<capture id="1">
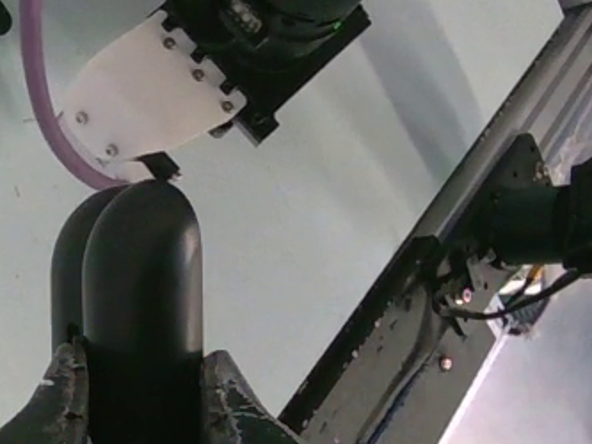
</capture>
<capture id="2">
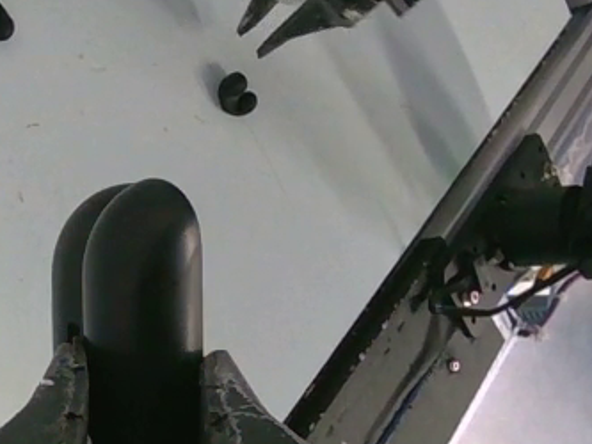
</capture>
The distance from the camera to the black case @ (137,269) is 13.3 centimetres.
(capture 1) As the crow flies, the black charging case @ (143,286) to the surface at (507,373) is 60.6 centimetres.
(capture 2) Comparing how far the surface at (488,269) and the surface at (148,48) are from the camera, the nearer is the surface at (148,48).
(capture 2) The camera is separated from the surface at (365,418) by 54.2 centimetres.
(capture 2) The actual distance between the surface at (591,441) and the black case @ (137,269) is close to 73.9 centimetres.
